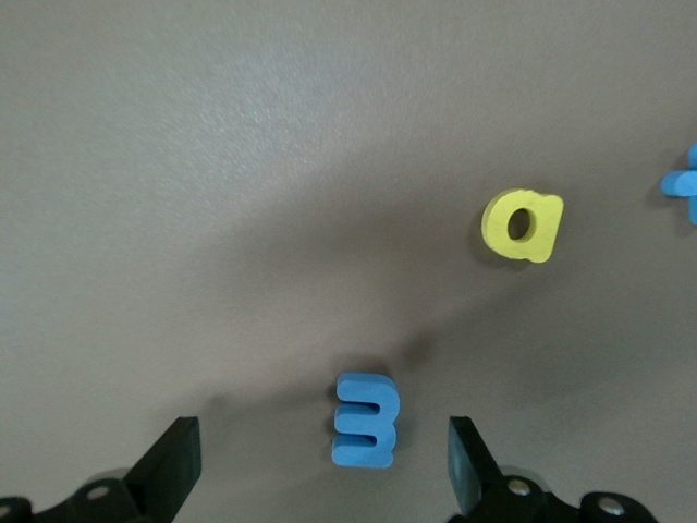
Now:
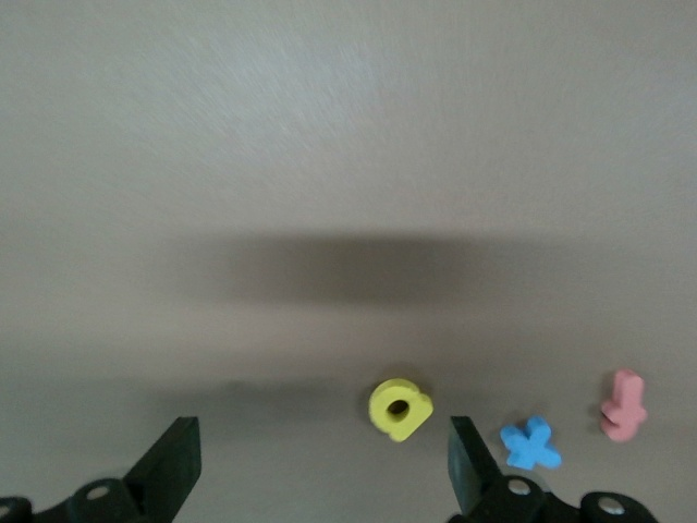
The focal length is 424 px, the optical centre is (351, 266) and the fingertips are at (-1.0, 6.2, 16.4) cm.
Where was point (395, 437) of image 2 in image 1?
[537, 258]
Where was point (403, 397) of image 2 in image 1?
[519, 204]
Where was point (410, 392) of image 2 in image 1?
[523, 194]
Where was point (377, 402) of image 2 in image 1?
[491, 228]
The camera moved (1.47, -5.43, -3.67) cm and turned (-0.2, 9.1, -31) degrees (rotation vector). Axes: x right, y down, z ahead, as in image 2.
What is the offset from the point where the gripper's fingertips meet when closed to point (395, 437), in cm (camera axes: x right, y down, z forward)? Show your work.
In image 1: (537, 258)
Lens distortion: small
Without the rotation = (537, 258) rotated by (0.2, -9.1, 31) degrees = (444, 332)
Shift in y = 332 − 437 = -105 px
Pixels from centre = 332 − 266 = 66 px
Depth = (focal length × move down − pixels from centre × move ahead) / shift = (424 × (-5.43) − 66 × (-3.67)) / (-105) = (-2302.32 − (-242.22)) / (-105) = -2060.1 / (-105) = 19.6 cm
Right of the camera = (x − centre x) × depth / focal length = (395 − 351) × 19.6 / 424 = 2.0 cm
Down from the camera = (y − centre y) × depth / focal length = (437 − 266) × 19.6 / 424 = 7.9 cm
From the fingertips = (right, down, depth) − fingertips = (2.0, 7.9, 19.6) − (-1.0, 6.2, 16.4) = (3.0, 1.7, 3.2) cm
Would closing now pinch that exact spot? no
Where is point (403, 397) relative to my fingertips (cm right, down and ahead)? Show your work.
In image 1: (519, 204)
Lens distortion: small
Without the rotation = (519, 204) rotated by (0.2, -9.1, 31) degrees = (456, 279)
Shift in y = 279 − 397 = -118 px
Pixels from centre = 279 − 266 = 13 px
Depth = (focal length × move down − pixels from centre × move ahead) / shift = (424 × (-5.43) − 13 × (-3.67)) / (-118) = (-2302.32 − (-47.71)) / (-118) = -2254.61 / (-118) = 19.1 cm
Right of the camera = (x − centre x) × depth / focal length = (403 − 351) × 19.1 / 424 = 2.3 cm
Down from the camera = (y − centre y) × depth / focal length = (397 − 266) × 19.1 / 424 = 5.9 cm
From the fingertips = (right, down, depth) − fingertips = (2.3, 5.9, 19.1) − (-1.0, 6.2, 16.4) = (3.3, -0.3, 2.7) cm
Would closing now pinch that exact spot? no
